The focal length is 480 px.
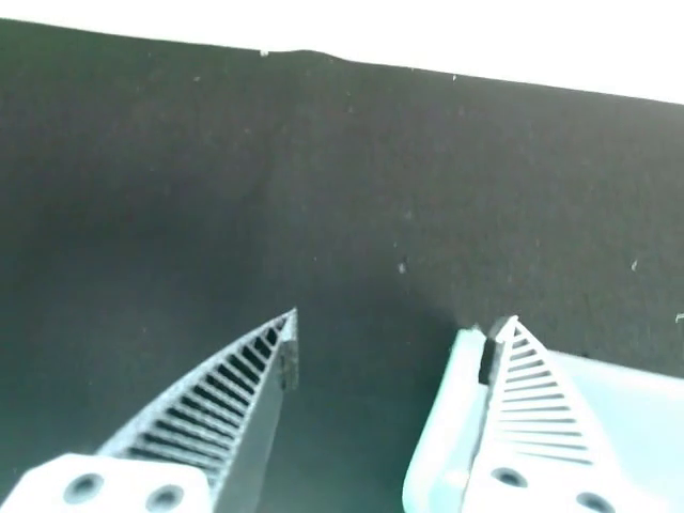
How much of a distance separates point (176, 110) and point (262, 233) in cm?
15.6

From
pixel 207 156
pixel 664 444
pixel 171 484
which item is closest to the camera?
pixel 171 484

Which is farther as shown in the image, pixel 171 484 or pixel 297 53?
pixel 297 53

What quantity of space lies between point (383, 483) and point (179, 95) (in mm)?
382

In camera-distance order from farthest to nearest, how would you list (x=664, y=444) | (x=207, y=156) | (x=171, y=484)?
(x=207, y=156) → (x=664, y=444) → (x=171, y=484)

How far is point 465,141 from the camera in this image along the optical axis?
0.422 metres

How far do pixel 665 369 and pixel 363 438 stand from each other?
21.7 cm

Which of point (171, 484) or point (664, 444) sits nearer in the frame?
point (171, 484)

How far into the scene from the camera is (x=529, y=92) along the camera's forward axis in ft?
1.426

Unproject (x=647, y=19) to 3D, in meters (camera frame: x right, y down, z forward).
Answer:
(0.251, -0.194, 0.396)

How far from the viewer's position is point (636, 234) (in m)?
0.377

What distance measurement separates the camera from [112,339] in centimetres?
37.6

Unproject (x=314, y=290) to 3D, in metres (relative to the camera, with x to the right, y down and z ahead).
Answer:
(-0.022, 0.028, 0.381)

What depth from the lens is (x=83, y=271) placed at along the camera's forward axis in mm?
401

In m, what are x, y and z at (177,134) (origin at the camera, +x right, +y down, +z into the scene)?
(-0.152, -0.111, 0.447)

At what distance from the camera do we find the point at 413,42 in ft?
1.478

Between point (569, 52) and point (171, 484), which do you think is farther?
point (569, 52)

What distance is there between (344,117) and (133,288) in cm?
23.6

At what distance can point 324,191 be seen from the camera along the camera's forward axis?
41.5 cm

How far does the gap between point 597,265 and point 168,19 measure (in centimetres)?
43.8

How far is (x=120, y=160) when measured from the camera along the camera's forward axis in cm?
43.8

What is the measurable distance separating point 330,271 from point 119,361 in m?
0.175

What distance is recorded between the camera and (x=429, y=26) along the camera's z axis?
438 millimetres
